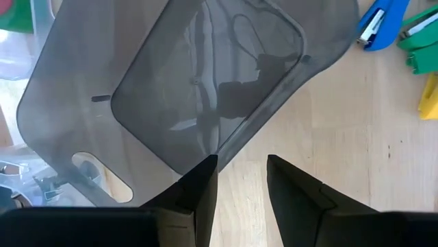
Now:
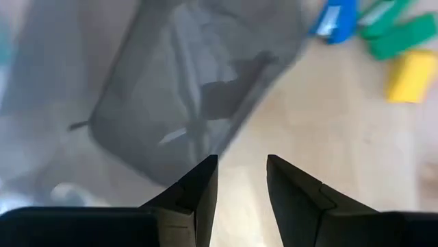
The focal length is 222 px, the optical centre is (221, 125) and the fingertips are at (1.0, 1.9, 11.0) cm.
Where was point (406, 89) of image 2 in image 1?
out of view
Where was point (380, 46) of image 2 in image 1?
[419, 59]
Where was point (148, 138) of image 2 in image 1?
[160, 124]
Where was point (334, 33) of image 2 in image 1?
[371, 39]
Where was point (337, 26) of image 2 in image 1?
[374, 32]
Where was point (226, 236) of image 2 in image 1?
[233, 234]
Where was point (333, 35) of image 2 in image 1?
[370, 41]
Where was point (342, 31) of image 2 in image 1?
[383, 38]
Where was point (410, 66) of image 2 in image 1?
out of view
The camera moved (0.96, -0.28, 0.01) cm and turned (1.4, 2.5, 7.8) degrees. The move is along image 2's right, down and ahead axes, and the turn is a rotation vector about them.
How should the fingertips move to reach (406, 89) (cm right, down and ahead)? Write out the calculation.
Match in image 1: out of view, so can't triangulate
Depth ≈ 16.2 cm
Right of the camera ≈ 13.7 cm
Down from the camera ≈ -2.7 cm
Offset = (right, down, depth) − fingertips = (13.7, -2.7, 16.2) − (1.0, 1.9, 11.0) = (12.7, -4.6, 5.2) cm
Between the fingers? no
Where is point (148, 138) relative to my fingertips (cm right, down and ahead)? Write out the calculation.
Match in image 1: (160, 124)
Lens distortion: small
With the camera's turn undone = (160, 124) rotated by (-1.4, -2.5, -7.8) degrees = (150, 138)
Shift in x = 150 − 148 = 2 px, too small to triangulate
Depth ≈ 22.0 cm
Right of the camera = (x − centre x) × depth / focal length = (148 − 221) × 22.0 / 222 = -7.2 cm
Down from the camera = (y − centre y) × depth / focal length = (138 − 125) × 22.0 / 222 = 1.3 cm
Offset = (right, down, depth) − fingertips = (-7.2, 1.3, 22.0) − (1.0, 1.9, 11.0) = (-8.2, -0.6, 11.0) cm
Between the fingers? no
